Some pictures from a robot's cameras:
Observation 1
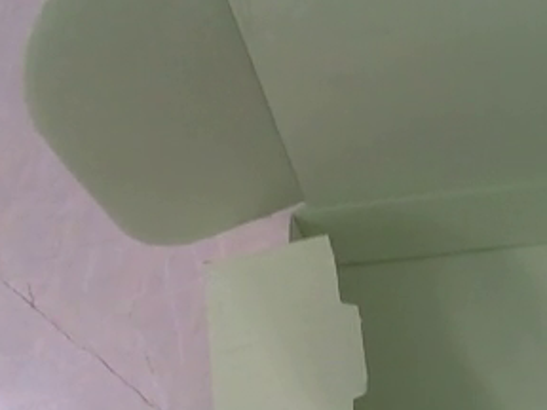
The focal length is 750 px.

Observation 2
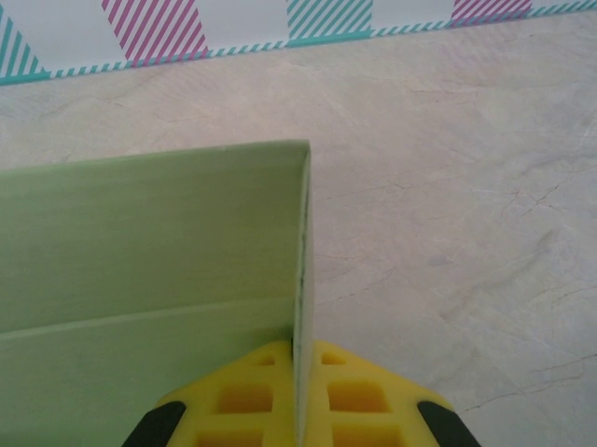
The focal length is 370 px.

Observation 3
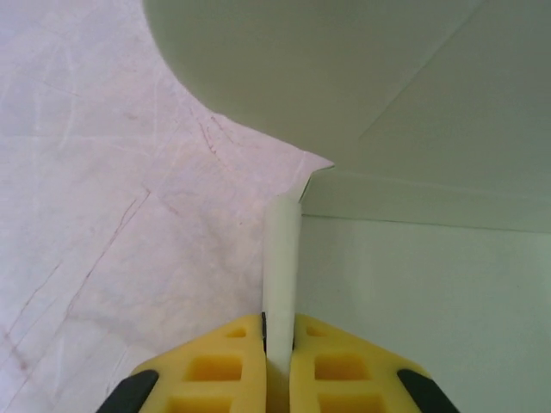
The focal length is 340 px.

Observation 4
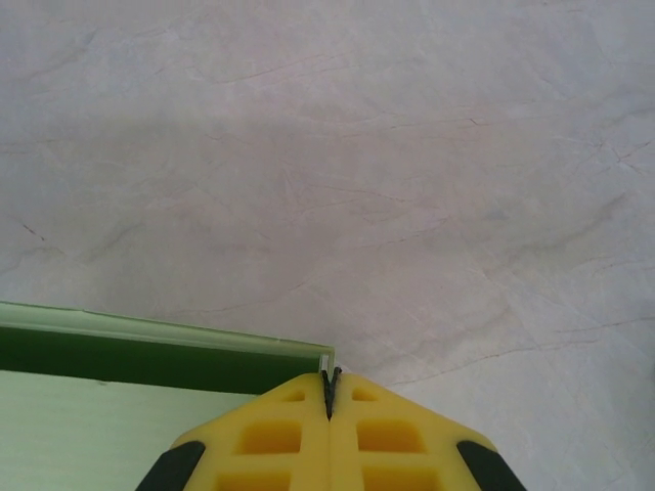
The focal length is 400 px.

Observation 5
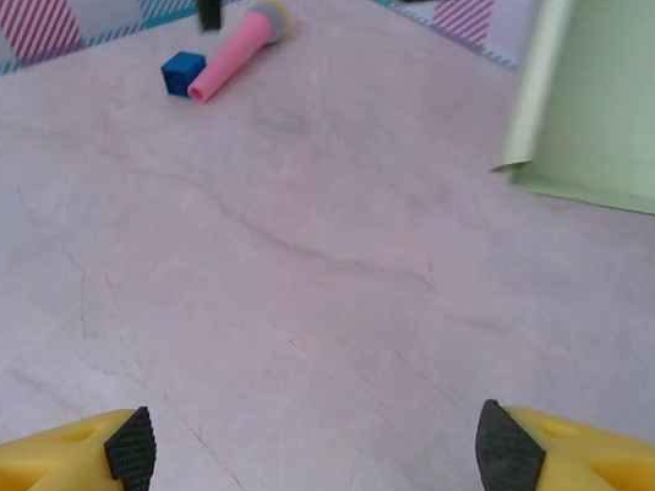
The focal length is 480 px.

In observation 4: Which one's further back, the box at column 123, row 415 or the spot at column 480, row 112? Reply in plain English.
It's the spot at column 480, row 112.

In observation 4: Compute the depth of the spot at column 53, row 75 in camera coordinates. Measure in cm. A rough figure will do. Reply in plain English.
The camera is 26 centimeters from the spot at column 53, row 75.

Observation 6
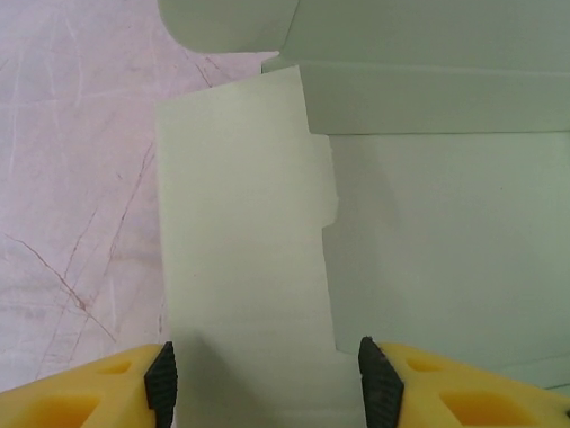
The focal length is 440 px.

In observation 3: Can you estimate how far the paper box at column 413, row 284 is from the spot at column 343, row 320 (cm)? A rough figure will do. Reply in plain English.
They're about 3 centimeters apart.

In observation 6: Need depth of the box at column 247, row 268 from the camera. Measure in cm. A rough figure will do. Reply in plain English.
Estimated at 10 centimeters.

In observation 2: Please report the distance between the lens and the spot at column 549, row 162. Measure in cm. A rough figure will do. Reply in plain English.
Around 25 centimeters.

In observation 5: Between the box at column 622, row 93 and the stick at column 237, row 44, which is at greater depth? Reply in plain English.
The stick, by depth.

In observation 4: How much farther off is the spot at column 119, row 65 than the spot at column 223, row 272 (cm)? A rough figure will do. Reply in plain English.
Just about 4 centimeters.

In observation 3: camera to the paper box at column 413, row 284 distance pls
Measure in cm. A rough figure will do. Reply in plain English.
The paper box at column 413, row 284 sits about 12 centimeters away.

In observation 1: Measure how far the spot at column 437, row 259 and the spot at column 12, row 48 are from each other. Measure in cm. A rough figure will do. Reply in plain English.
Close to 16 centimeters.

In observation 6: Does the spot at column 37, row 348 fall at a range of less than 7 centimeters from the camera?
No

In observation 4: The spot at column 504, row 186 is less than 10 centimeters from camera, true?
No

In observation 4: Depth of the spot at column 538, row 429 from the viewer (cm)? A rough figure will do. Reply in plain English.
Estimated at 20 centimeters.

